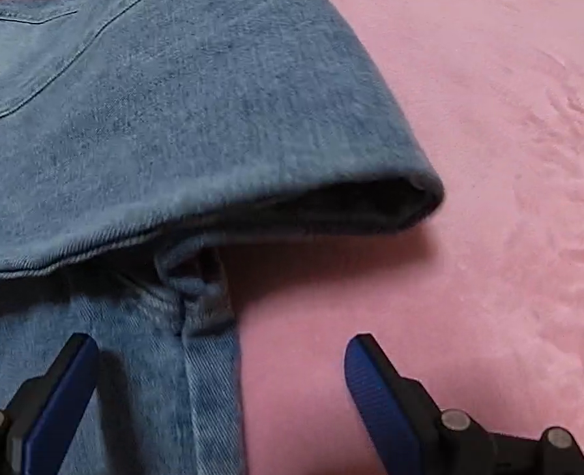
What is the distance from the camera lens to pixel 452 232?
0.489 feet

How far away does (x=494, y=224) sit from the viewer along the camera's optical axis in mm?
148

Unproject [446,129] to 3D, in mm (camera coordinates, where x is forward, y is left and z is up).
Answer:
(166, -72, 48)

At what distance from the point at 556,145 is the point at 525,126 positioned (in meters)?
0.019

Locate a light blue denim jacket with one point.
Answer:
[64,147]

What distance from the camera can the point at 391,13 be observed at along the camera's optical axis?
0.193 m

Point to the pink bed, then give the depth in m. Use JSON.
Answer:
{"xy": [513, 173], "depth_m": 0.155}

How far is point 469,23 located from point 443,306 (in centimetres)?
16.0

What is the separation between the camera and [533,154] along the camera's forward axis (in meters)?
0.156

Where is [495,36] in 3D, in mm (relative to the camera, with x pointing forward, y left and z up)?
(181, -121, 110)

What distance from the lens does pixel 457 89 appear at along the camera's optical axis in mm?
172

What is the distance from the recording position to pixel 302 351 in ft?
0.457

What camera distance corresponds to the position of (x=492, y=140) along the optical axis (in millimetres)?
161

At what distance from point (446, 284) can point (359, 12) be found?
155 mm

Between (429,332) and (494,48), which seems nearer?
(429,332)

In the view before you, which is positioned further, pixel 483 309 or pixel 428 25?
pixel 428 25

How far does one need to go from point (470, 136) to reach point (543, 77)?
70mm

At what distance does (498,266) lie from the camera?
141 mm
